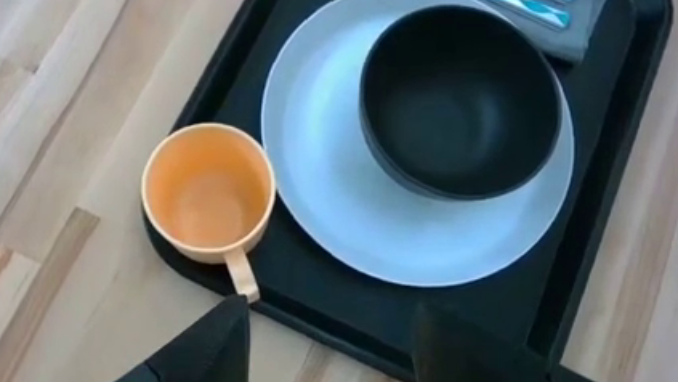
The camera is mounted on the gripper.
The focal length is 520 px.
**Question:** Could you estimate how far the cup at [209, 193] is from the camera, in mm?
**Answer:** 399 millimeters

**Question:** How far away from the viewer does the spot at [153, 117] sit, in mm?
**Answer:** 428 millimeters

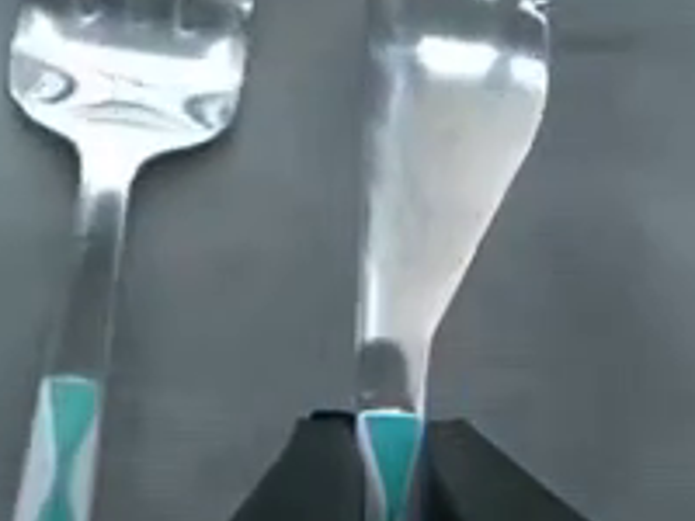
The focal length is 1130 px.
**Question:** Could you estimate how far the spot at [533, 404] is from the camera, in mm?
**Answer:** 132 millimeters

**Question:** How far away from the viewer does the knife at [439, 53] sit, in mm?
**Answer:** 104 millimeters

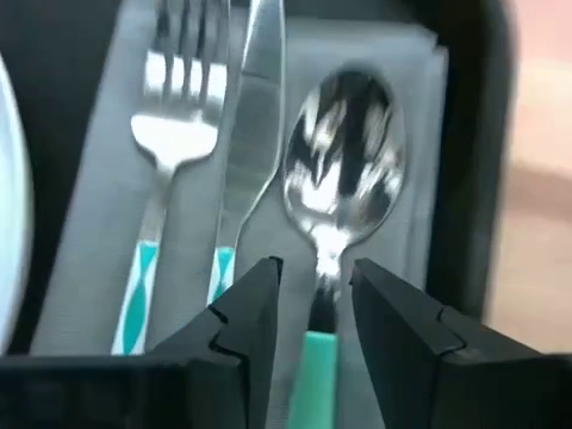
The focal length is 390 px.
**Question:** Could you estimate how far the spot at [238, 318] is from the camera, in mm?
**Answer:** 70 millimeters

**Question:** How far away from the viewer does the knife at [254, 119] sit, in mm?
**Answer:** 134 millimeters

